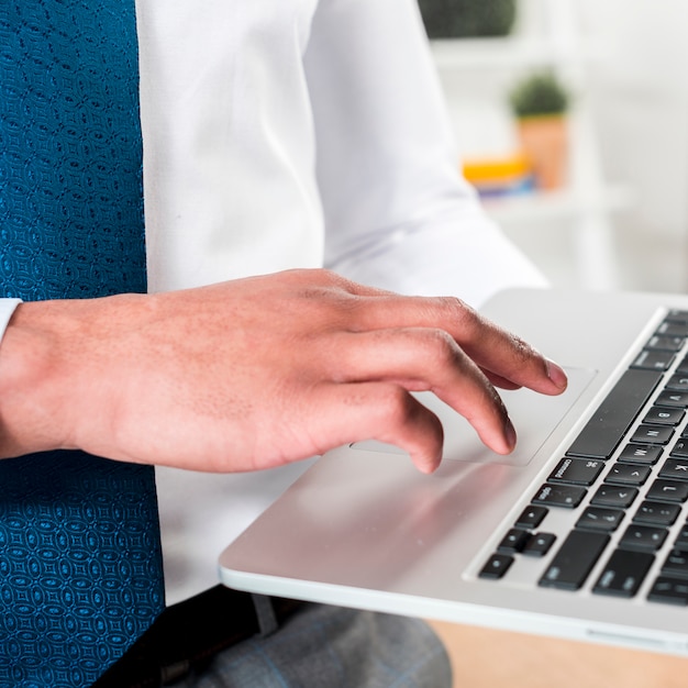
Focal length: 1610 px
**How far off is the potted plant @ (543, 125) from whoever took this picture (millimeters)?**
The potted plant @ (543, 125) has a depth from the camera of 2155 millimetres.

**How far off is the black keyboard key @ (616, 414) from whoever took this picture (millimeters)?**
The black keyboard key @ (616, 414) has a depth from the camera of 755 millimetres.

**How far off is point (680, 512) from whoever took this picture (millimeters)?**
Point (680, 512) has a depth from the camera of 661 millimetres.

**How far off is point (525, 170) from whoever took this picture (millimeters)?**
Point (525, 170) has a depth from the camera of 2169 millimetres.

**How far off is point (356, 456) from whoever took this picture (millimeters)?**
Point (356, 456) has a depth from the camera of 740 millimetres.

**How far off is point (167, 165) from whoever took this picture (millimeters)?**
Point (167, 165) has a depth from the camera of 803 millimetres.

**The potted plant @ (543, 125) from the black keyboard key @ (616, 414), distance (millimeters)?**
The distance from the potted plant @ (543, 125) to the black keyboard key @ (616, 414) is 1444 millimetres.

